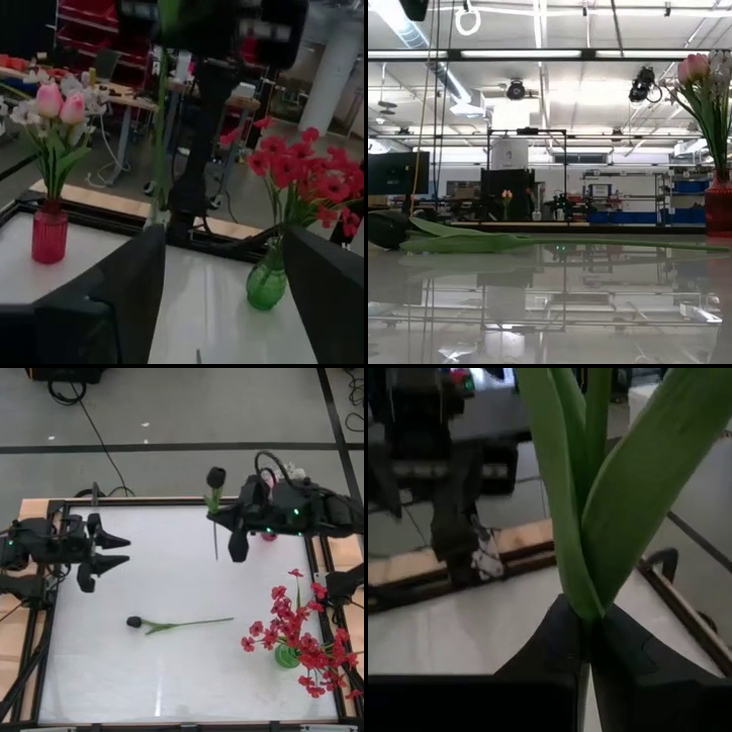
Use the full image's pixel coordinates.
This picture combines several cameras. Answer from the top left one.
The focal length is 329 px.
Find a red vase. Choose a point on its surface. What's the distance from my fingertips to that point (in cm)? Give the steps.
Where the fingertips would meet: pixel (228, 242), depth ≈ 11.0 cm
Red vase: pixel (48, 235), depth ≈ 58.7 cm
Ahead = object depth - fingertip depth = 58.7 - 11.0 = 47.7 cm
Right of the fingertips ≈ -27.9 cm
Down from the fingertips ≈ 7.1 cm
Total distance = √(ahead² + right² + down²) = √(47.7² + (-27.9)² + 7.1²) = 55.7 cm
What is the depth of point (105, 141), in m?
3.557
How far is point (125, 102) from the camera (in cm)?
266.5
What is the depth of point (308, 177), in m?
0.459
